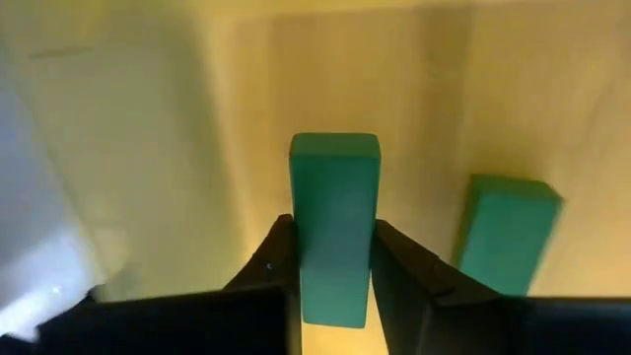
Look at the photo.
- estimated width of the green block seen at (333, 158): 2 cm
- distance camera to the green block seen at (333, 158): 8 cm
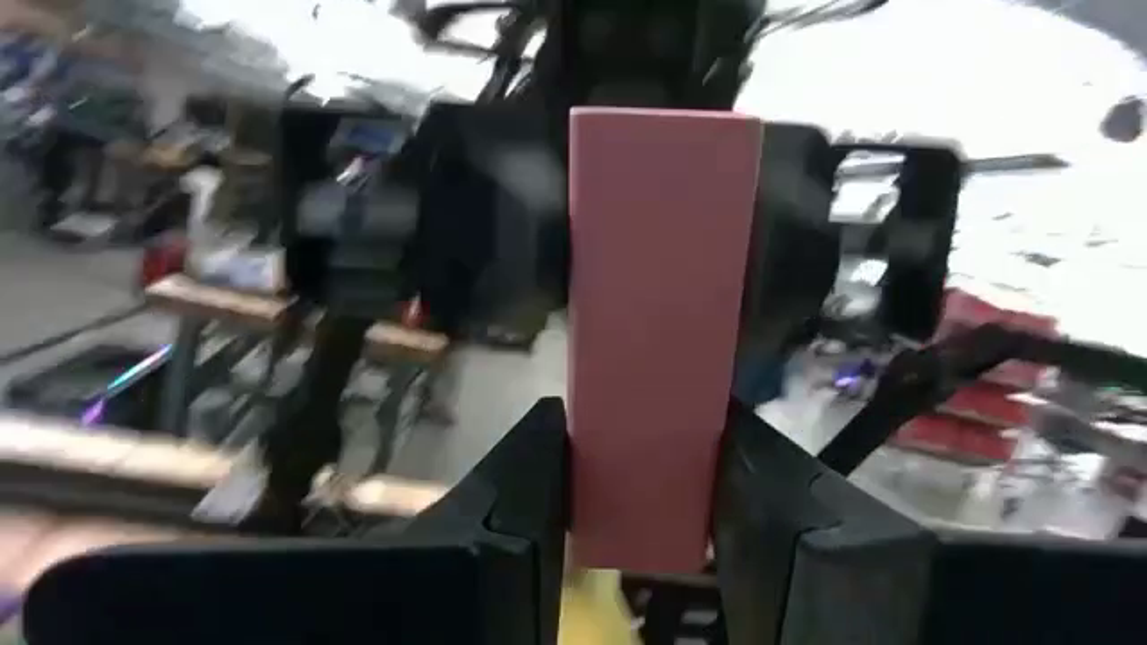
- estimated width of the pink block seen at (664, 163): 2 cm
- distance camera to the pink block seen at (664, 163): 7 cm
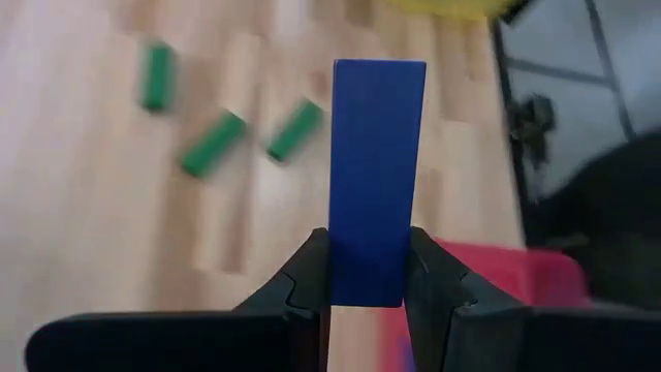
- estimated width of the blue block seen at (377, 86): 2 cm
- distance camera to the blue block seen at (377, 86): 9 cm
